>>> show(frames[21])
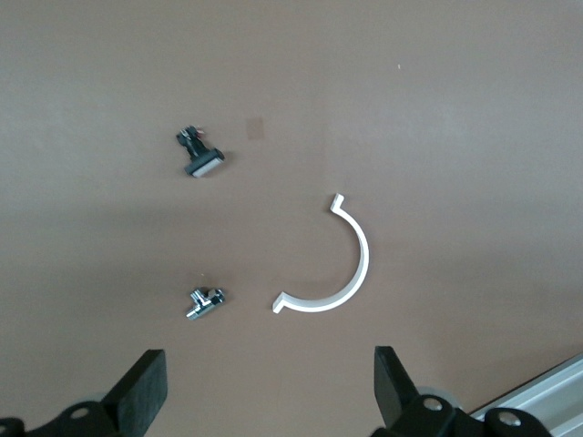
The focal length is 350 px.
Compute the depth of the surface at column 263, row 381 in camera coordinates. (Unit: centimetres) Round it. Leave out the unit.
55

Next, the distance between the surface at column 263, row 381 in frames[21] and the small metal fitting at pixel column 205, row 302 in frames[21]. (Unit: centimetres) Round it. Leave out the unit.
16

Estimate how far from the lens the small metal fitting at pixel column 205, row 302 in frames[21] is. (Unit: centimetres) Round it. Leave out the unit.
51

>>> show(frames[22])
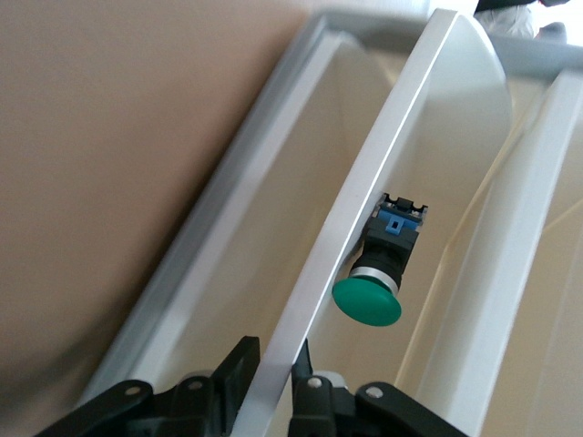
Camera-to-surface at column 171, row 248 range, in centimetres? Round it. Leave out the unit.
18

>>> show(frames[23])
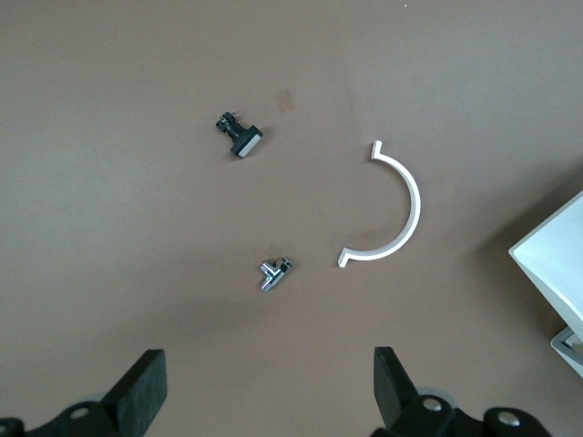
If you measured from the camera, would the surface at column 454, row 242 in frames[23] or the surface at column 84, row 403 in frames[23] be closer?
surface at column 84, row 403 in frames[23]

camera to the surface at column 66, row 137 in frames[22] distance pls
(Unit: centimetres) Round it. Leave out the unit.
11

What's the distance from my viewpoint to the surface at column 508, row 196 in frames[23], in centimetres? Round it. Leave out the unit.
53

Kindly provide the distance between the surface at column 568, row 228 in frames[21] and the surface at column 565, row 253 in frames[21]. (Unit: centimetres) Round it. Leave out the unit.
4

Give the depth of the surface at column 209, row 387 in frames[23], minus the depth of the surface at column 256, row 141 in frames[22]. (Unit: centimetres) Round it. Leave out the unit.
40

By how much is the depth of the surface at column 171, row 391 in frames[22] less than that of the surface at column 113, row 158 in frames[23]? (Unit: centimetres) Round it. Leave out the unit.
42

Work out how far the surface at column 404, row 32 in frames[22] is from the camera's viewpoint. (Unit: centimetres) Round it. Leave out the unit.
20

